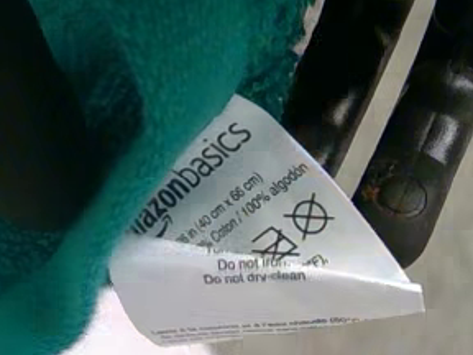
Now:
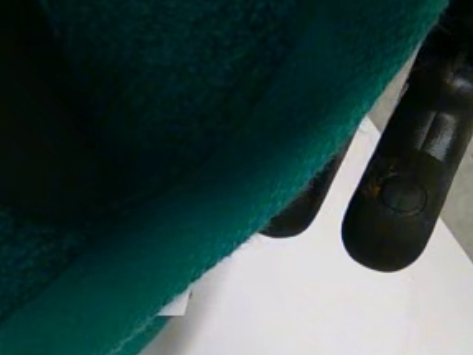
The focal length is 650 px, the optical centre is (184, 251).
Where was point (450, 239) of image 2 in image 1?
out of view
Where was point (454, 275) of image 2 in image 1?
out of view
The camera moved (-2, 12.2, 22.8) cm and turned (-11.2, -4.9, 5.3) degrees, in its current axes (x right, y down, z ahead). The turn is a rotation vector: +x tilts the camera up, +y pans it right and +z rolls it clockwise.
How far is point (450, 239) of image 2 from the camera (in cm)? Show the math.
Same point in image 1: out of view, so can't triangulate
Depth by eye ~ 55.9 cm
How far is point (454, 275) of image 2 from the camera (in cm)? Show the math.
Same point in image 1: out of view, so can't triangulate
Depth by eye ~ 50.9 cm
